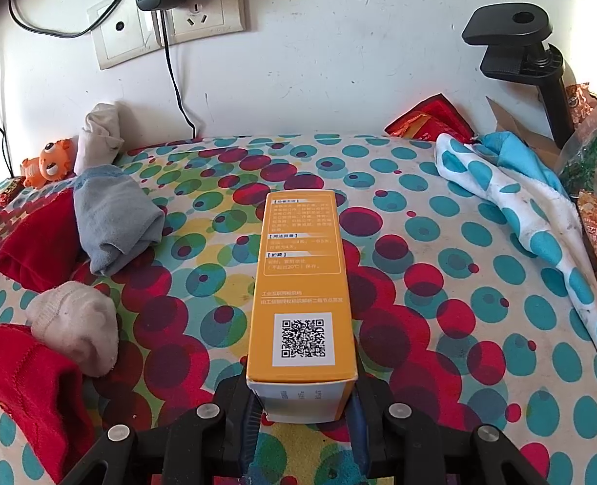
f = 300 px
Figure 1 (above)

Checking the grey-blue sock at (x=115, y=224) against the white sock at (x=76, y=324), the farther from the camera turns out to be the grey-blue sock.
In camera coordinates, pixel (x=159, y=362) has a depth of 5.1 inches.
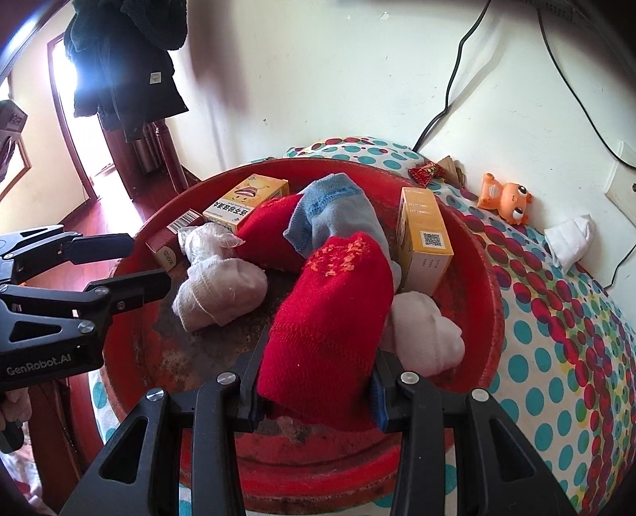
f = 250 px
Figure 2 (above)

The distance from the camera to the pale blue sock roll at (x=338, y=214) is 5.6 inches.
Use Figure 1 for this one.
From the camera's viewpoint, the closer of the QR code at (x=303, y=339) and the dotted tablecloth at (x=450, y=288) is the QR code.
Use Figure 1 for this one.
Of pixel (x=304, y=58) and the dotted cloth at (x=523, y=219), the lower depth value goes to the dotted cloth at (x=523, y=219).
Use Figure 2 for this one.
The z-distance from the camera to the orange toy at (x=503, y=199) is 9.4 inches.
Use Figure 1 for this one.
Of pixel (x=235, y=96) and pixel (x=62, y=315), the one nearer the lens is pixel (x=62, y=315).
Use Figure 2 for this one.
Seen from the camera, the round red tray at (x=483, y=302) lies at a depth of 5.9 inches.
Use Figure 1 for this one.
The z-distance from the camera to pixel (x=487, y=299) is 5.5 inches.
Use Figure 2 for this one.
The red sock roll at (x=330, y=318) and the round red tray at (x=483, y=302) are 5.3 inches apart.
